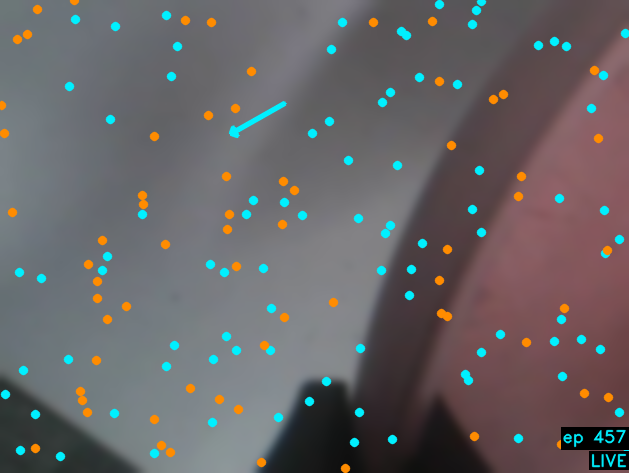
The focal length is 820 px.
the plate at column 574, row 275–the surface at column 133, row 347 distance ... 4.8 inches
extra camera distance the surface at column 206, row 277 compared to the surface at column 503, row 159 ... 4.7 inches
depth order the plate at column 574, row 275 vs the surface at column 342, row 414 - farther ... The plate at column 574, row 275
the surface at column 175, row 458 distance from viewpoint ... 8.8 inches
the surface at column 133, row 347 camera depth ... 8.2 inches
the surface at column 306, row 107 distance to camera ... 7.9 inches
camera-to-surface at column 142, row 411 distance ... 8.5 inches
